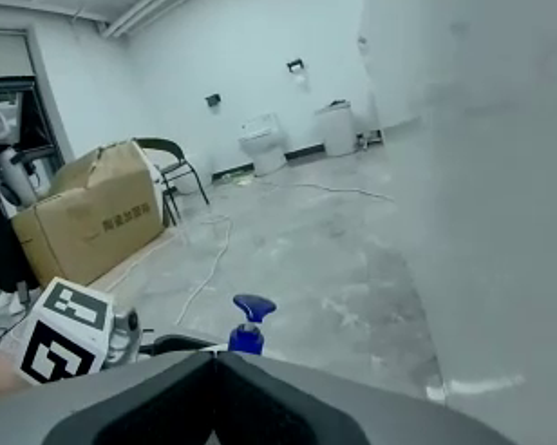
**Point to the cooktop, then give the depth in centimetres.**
I can't spot any cooktop.

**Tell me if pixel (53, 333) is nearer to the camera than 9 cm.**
Nope.

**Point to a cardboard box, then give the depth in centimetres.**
(96, 217), 117.8 cm

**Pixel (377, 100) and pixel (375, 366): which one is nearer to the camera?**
The nearer one is pixel (375, 366).

